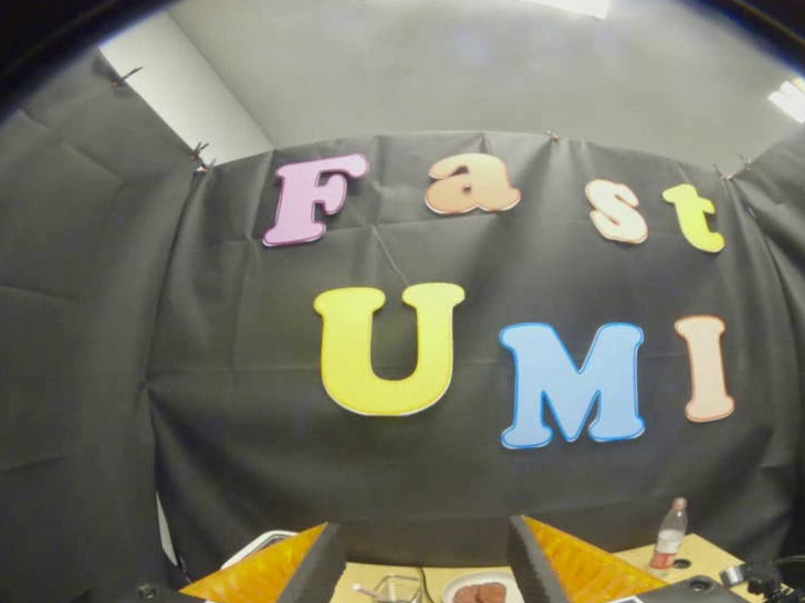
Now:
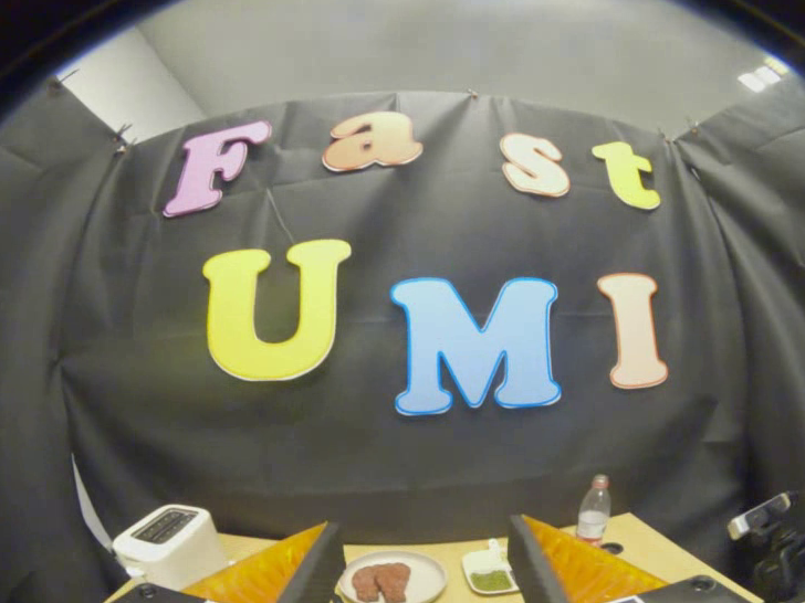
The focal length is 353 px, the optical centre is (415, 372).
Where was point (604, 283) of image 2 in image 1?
[680, 325]
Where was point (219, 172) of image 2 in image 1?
[320, 205]
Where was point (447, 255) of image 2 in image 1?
[547, 300]
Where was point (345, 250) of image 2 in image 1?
[459, 294]
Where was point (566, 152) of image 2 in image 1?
[642, 198]
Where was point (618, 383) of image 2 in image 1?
[692, 417]
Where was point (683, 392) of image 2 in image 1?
[746, 423]
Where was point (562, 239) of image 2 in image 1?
[644, 283]
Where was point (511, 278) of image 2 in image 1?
[604, 323]
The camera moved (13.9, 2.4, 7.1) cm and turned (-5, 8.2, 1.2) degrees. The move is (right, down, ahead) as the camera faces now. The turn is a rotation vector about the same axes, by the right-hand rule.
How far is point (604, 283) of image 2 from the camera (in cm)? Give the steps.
Same point in image 1: (680, 325)
Lens distortion: too large to triangulate
Estimated depth ≈ 79.1 cm
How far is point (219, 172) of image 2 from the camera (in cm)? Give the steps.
Same point in image 1: (320, 205)
Lens distortion: too large to triangulate
Estimated depth ≈ 74.5 cm
